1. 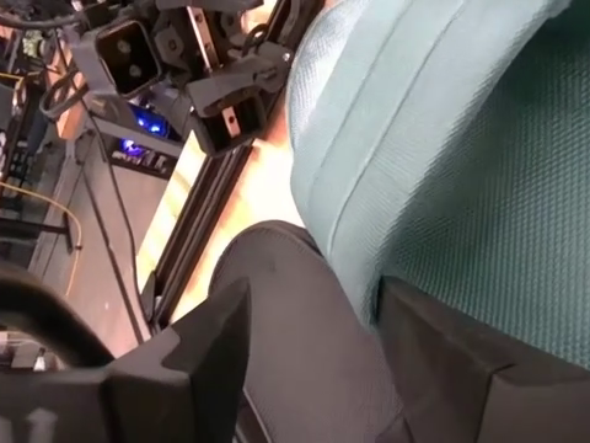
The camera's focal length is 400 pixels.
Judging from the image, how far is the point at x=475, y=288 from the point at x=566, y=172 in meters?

About 0.038 meters.

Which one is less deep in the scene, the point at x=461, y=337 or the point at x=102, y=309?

Pretty sure it's the point at x=461, y=337.

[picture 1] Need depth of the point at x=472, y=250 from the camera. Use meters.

Somewhere near 0.115 meters.

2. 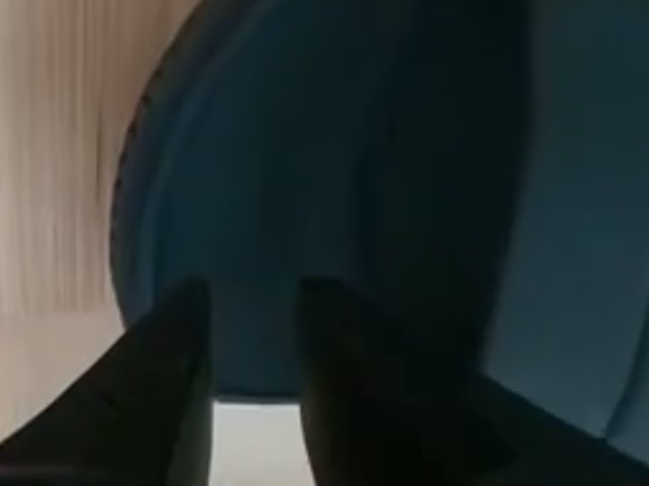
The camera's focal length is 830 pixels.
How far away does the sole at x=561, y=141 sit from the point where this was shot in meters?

That's 0.117 meters.

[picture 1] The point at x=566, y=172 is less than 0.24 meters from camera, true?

Yes

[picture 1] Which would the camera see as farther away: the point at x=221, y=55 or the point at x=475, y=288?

The more distant is the point at x=221, y=55.

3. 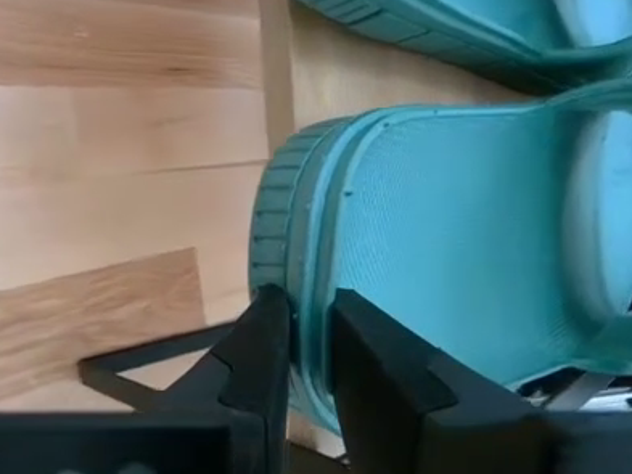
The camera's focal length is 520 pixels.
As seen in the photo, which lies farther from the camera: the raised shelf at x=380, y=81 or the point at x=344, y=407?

Looks like the raised shelf at x=380, y=81.

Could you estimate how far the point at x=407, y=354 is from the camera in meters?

0.076 meters, roughly.

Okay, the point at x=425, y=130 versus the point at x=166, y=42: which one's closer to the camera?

That's the point at x=425, y=130.

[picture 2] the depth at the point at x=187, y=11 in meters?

It's 0.142 meters away.

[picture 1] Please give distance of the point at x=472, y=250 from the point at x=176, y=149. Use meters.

About 2.053 meters.

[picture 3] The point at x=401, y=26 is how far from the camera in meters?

I'd say 0.144 meters.

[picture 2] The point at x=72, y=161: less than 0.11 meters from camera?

No

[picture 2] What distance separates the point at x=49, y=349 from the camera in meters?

Maybe 0.166 meters.

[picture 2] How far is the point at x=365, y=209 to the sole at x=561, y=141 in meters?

0.036 meters or so.

